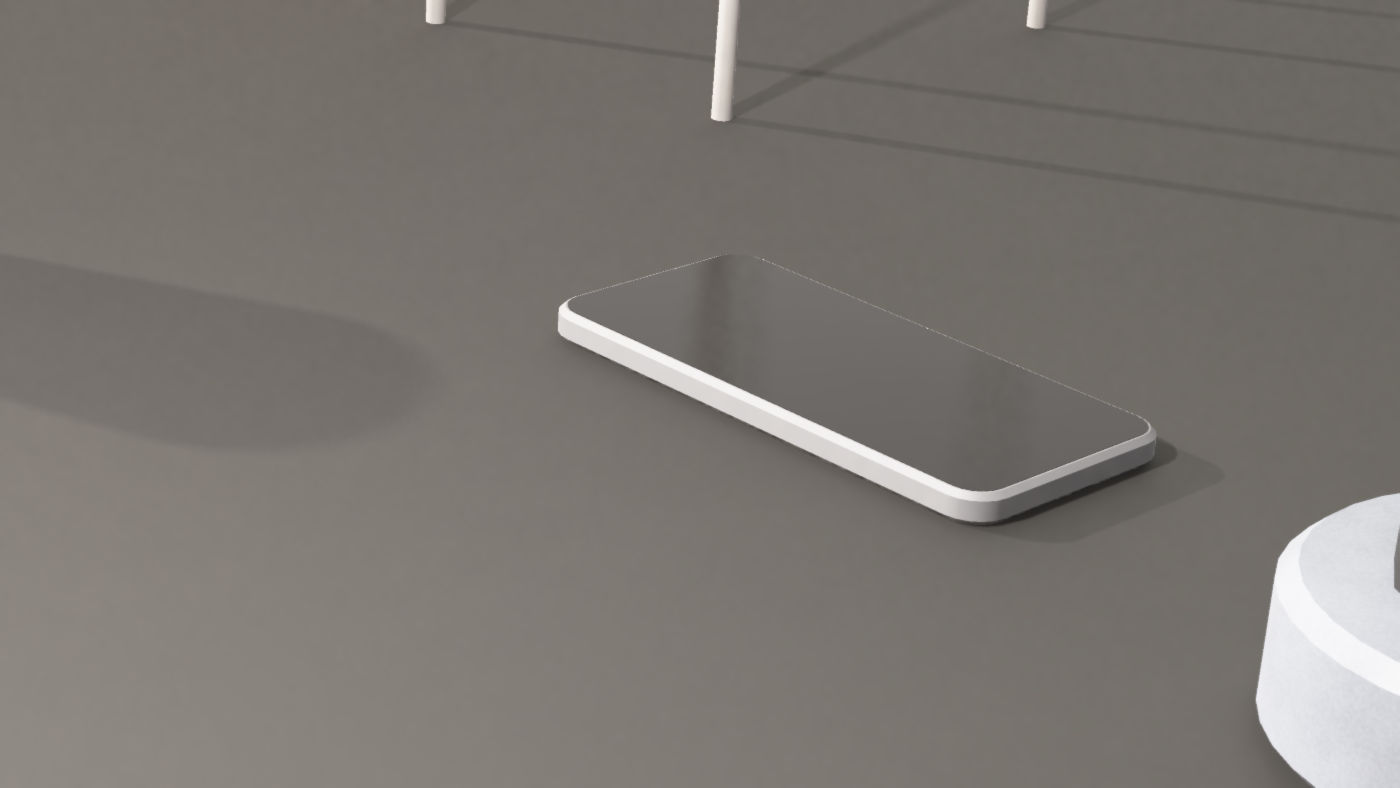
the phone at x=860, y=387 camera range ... 29.8 inches.
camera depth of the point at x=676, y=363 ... 30.1 inches.
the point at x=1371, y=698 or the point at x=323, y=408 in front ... The point at x=1371, y=698.
